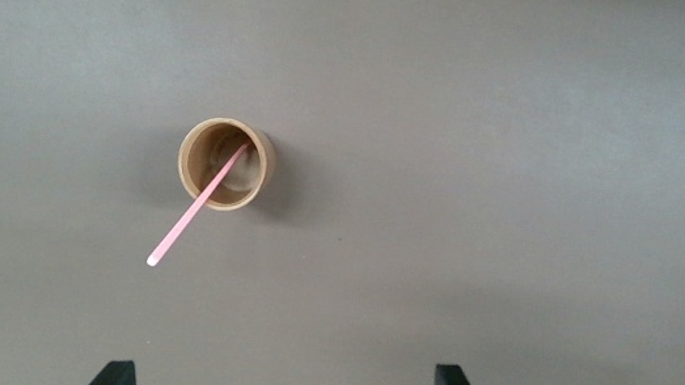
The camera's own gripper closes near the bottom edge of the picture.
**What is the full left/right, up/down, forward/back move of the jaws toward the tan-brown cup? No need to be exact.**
11 cm to the left; 5 cm up; 36 cm forward

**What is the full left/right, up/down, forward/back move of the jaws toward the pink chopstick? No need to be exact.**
9 cm to the left; 2 cm up; 30 cm forward

